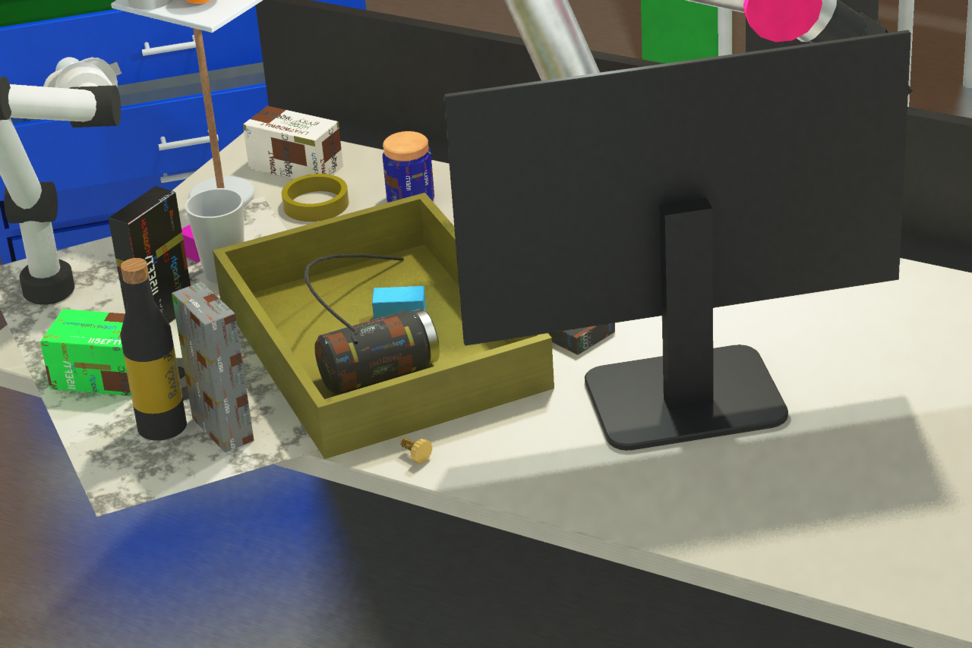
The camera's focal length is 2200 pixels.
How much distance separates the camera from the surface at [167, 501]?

about 3.58 m

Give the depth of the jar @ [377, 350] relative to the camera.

about 2.67 m

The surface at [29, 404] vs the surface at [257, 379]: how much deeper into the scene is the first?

about 1.09 m

